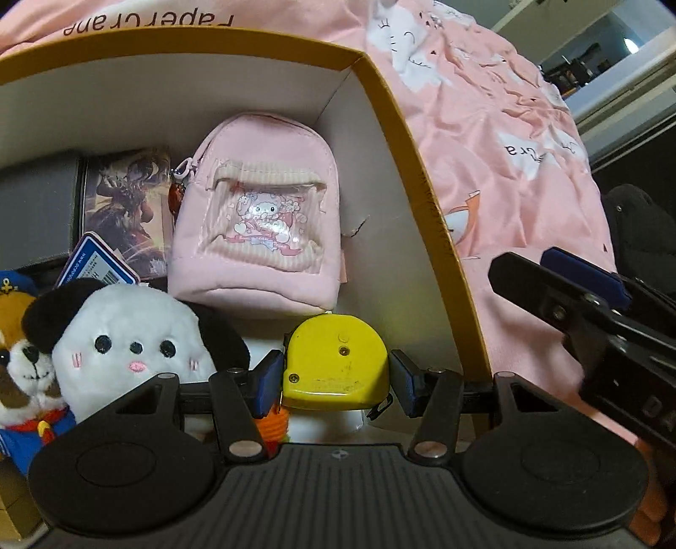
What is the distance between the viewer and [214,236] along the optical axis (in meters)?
0.138

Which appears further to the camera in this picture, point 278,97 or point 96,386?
point 278,97

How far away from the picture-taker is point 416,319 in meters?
0.150

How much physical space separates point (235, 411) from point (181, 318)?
65 millimetres

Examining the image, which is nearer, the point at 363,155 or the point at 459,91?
the point at 363,155

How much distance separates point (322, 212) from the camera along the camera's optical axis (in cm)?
16.7

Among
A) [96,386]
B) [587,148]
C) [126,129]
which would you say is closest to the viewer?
[96,386]

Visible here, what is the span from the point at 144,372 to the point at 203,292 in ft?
0.150

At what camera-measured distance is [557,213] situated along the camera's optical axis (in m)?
0.290

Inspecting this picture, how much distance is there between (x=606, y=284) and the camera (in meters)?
0.120

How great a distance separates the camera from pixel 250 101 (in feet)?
0.510

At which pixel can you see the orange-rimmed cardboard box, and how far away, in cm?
(431, 202), 13.0 cm

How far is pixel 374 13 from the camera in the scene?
0.944 ft

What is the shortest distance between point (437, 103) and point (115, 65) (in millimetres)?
374

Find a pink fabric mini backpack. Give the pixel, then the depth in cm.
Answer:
(262, 219), 15.1 cm

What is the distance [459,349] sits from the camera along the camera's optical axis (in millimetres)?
130

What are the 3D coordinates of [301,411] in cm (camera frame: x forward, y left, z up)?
(18.1, 2.3, -8.0)

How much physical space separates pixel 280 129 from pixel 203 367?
138mm

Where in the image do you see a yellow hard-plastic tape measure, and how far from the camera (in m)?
(336,363), 0.134 m

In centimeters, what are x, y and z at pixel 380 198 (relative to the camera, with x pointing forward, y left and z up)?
(15.7, -2.1, 4.3)
